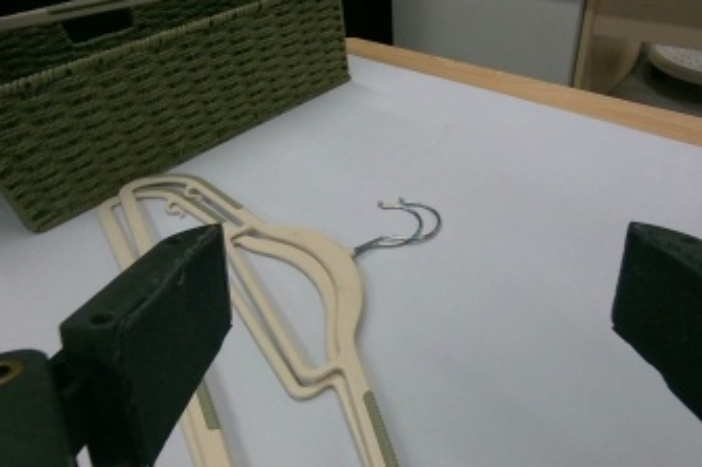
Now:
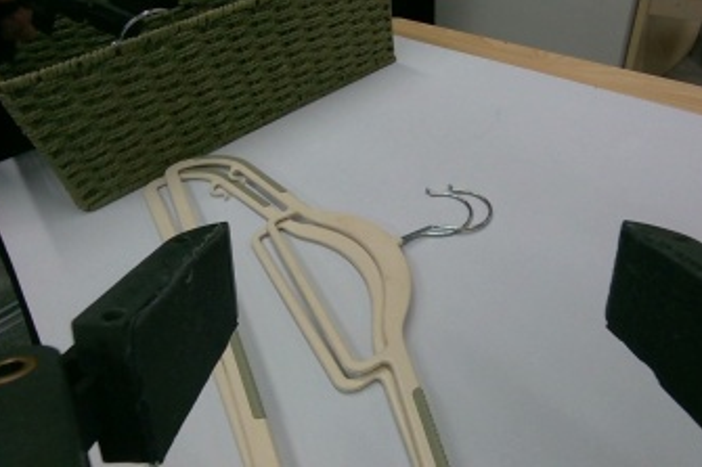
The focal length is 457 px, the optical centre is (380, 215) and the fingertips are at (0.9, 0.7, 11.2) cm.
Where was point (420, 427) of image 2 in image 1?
[370, 429]
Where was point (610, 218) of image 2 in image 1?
[558, 227]
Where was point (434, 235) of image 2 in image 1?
[386, 246]
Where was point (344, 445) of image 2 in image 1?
[298, 450]
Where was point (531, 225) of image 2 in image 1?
[478, 234]
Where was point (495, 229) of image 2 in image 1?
[444, 238]
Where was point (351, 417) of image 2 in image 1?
[304, 424]
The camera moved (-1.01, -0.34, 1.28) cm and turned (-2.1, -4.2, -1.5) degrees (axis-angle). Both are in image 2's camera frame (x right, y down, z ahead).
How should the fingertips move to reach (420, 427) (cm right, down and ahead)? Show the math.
In image 1: (370, 429)
Lens distortion: small
Without the rotation = (370, 429) rotated by (2.1, 4.2, 1.5) degrees = (398, 409)
Disparity in x = 398 − 420 = -22 px
Pixels from centre = 398 − 380 = 18 px
Depth = (focal length × move right − pixels from centre × move ahead) / disparity = (457 × (-1.01) − 18 × 1.28) / (-22) = (-461.57 − 23.04) / (-22) = -484.61 / (-22) = 22.0 cm
Right of the camera = (x − centre x) × depth / focal length = (420 − 380) × 22.0 / 457 = 1.9 cm
Down from the camera = (y − centre y) × depth / focal length = (427 − 215) × 22.0 / 457 = 10.2 cm
Offset = (right, down, depth) − fingertips = (1.9, 10.2, 22.0) − (0.9, 0.7, 11.2) = (1.0, 9.5, 10.8) cm
If I closed now, would that point be between the fingertips? no
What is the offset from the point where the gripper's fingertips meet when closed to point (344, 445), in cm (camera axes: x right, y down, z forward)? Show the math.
In image 1: (298, 450)
Lens distortion: small
Without the rotation = (298, 450) rotated by (2.1, 4.2, 1.5) degrees = (328, 425)
Disparity in y = 425 − 445 = -20 px
Pixels from centre = 425 − 215 = 210 px
Depth = (focal length × move down − pixels from centre × move ahead) / disparity = (457 × (-0.34) − 210 × 1.28) / (-20) = (-155.38 − 268.8) / (-20) = -424.18 / (-20) = 21.2 cm
Right of the camera = (x − centre x) × depth / focal length = (344 − 380) × 21.2 / 457 = -1.7 cm
Down from the camera = (y − centre y) × depth / focal length = (445 − 215) × 21.2 / 457 = 10.7 cm
Offset = (right, down, depth) − fingertips = (-1.7, 10.7, 21.2) − (0.9, 0.7, 11.2) = (-2.6, 10.0, 10.0) cm
If I closed now, would that point be between the fingertips? no
